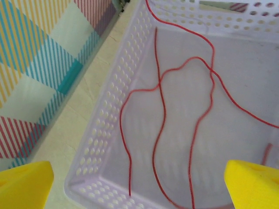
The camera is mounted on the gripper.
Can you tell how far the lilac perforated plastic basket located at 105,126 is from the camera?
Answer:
0.273 metres
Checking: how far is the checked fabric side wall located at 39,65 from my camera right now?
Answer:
0.336 metres
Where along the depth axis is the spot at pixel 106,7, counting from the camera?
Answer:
0.422 metres
